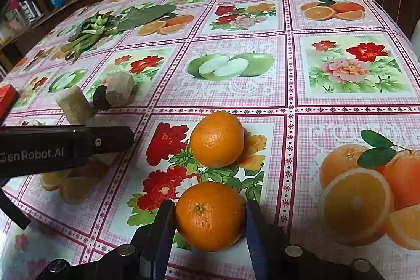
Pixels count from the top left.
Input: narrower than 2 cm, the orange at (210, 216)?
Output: No.
